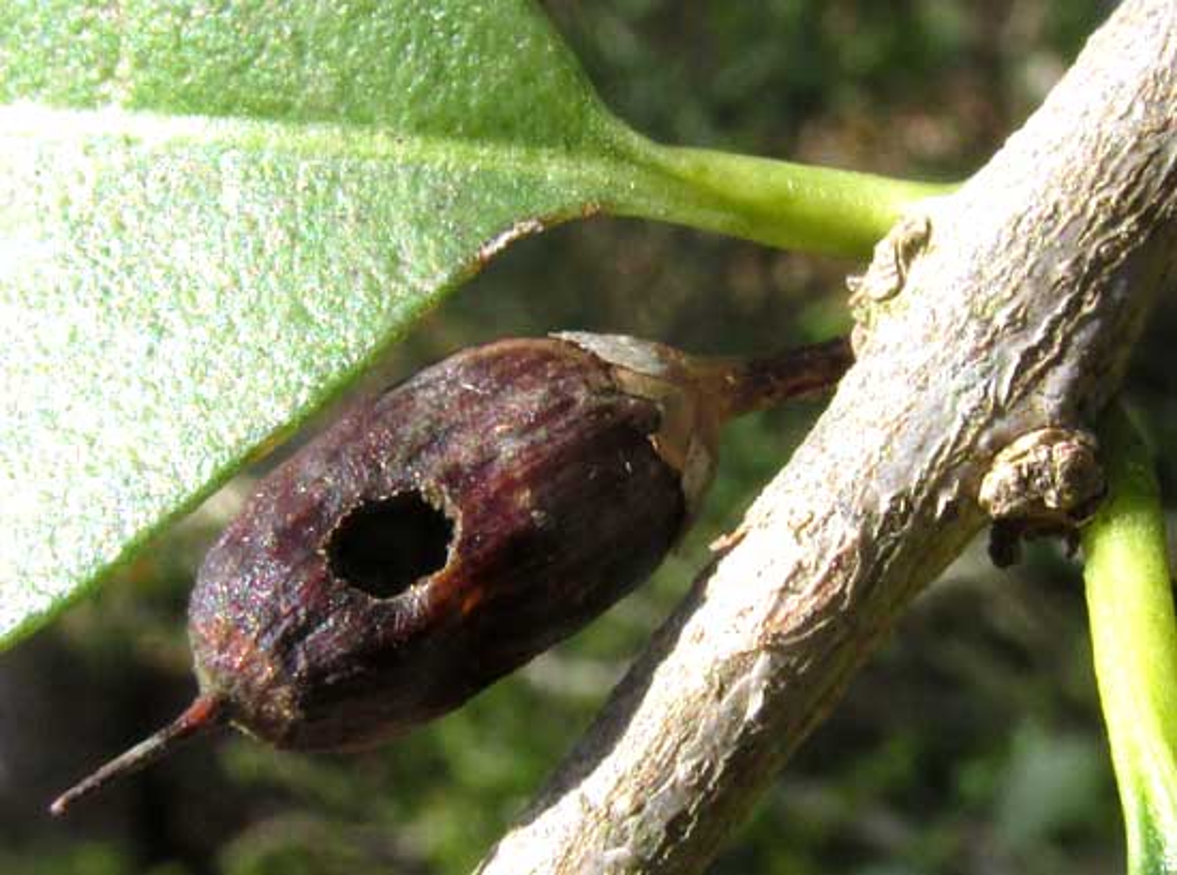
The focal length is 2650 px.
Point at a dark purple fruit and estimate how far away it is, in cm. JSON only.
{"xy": [459, 533], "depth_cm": 6.2}
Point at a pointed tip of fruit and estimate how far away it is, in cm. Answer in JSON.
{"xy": [146, 749], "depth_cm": 6.3}
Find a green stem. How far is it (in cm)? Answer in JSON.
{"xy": [771, 197], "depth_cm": 6.7}
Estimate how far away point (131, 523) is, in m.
0.06
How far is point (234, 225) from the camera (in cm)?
6.5
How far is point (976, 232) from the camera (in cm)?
6.4
